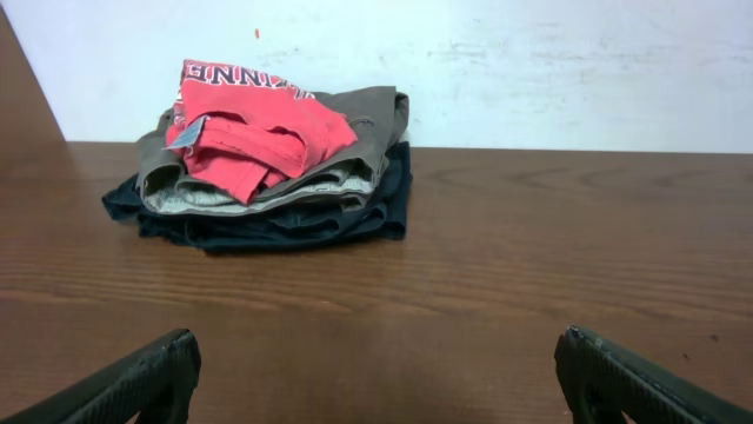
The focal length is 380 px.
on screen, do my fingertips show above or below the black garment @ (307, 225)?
below

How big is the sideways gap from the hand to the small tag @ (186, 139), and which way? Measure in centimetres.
15.9 cm to the left

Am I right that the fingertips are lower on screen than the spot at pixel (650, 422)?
no

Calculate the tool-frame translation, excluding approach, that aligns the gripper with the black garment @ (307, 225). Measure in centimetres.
6.6 cm to the left, 9.4 cm down

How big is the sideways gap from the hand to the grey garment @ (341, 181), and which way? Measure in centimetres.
3.3 cm to the left

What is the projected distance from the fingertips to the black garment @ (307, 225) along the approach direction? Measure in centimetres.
approx. 24.0 cm

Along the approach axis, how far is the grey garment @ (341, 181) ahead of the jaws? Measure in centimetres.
approx. 24.8 cm

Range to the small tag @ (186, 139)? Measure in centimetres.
approx. 31.3 cm

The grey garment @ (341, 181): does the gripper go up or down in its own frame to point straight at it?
down

